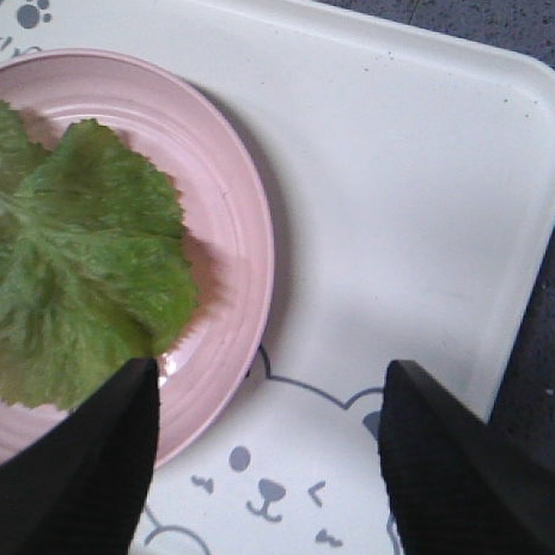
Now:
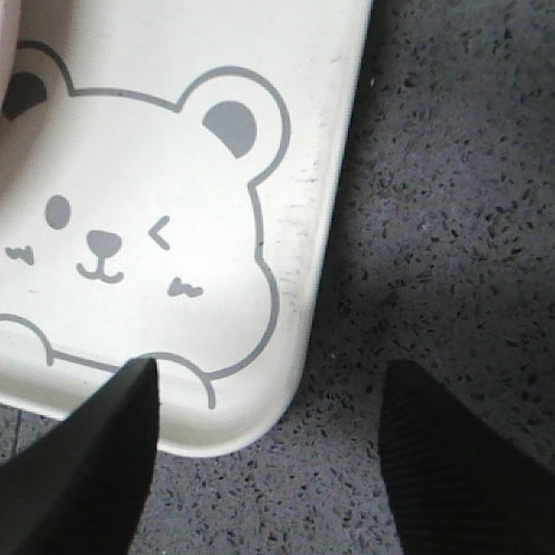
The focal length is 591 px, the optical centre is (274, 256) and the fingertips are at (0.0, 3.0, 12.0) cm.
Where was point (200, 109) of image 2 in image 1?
[361, 412]
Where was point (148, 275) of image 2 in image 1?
[302, 522]
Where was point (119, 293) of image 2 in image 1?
[276, 531]
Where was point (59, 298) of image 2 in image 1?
[227, 524]
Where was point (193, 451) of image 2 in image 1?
out of view
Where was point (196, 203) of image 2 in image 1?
[348, 478]
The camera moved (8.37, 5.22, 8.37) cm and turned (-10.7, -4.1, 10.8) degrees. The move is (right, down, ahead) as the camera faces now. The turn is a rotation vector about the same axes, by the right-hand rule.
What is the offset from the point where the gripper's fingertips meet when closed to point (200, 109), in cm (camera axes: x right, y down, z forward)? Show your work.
Same point in image 1: (361, 412)
Lens distortion: small
With the camera's turn undone = (361, 412) rotated by (10.7, 4.1, -10.8) degrees = (419, 278)
Parallax in x = 419 - 200 = 219 px
Pixels from centre = 419 - 274 = 145 px
Depth = (focal length · move right - pixels from centre · move ahead) / parallax = (591 · 8.37 - 145 · 8.37) / 219 = (4946.67 - 1213.65) / 219 = 3733.02 / 219 = 17.0 cm
Right of the camera = (x - centre x) · depth / focal length = (200 - 274) · 17.0 / 591 = -2.1 cm
Down from the camera = (y - centre y) · depth / focal length = (109 - 256) · 17.0 / 591 = -4.2 cm
From the fingertips = (right, down, depth) - fingertips = (-2.1, -4.2, 17.0) - (0.0, 3.0, 12.0) = (-2.1, -7.2, 5.0) cm
Would the fingertips close on that exact spot? no
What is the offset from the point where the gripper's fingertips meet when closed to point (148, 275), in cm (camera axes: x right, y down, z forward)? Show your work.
Same point in image 1: (302, 522)
Lens distortion: small
With the camera's turn undone = (302, 522) rotated by (10.7, 4.1, -10.8) degrees = (378, 387)
Parallax in x = 378 - 148 = 230 px
Pixels from centre = 378 - 274 = 104 px
Depth = (focal length · move right - pixels from centre · move ahead) / parallax = (591 · 8.37 - 104 · 8.37) / 230 = (4946.67 - 870.48) / 230 = 4076.19 / 230 = 17.7 cm
Right of the camera = (x - centre x) · depth / focal length = (148 - 274) · 17.7 / 591 = -3.8 cm
Down from the camera = (y - centre y) · depth / focal length = (275 - 256) · 17.7 / 591 = 0.6 cm
From the fingertips = (right, down, depth) - fingertips = (-3.8, 0.6, 17.7) - (0.0, 3.0, 12.0) = (-3.8, -2.4, 5.7) cm
Would the fingertips close on that exact spot? no
